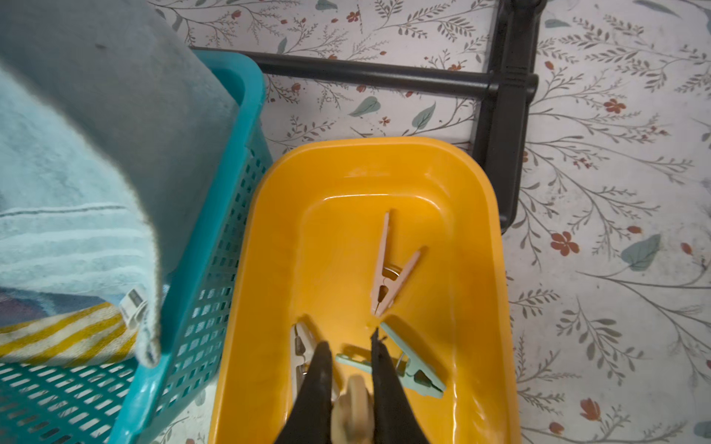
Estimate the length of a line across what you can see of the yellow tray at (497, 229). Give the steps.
Real size ≈ 16.1 cm
Edges: (234, 290), (507, 290)
Apparent size = 507 − 234 = 273 px
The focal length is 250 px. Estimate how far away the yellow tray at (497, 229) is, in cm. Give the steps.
Distance from the camera = focal length × real size / apparent size = 250 × 16.1 / 273 = 14.7 cm
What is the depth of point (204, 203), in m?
0.140
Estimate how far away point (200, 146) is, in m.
0.149
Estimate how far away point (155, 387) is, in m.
0.119
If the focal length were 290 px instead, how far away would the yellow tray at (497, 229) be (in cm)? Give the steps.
Distance from the camera = focal length × real size / apparent size = 290 × 16.1 / 273 = 17.1 cm
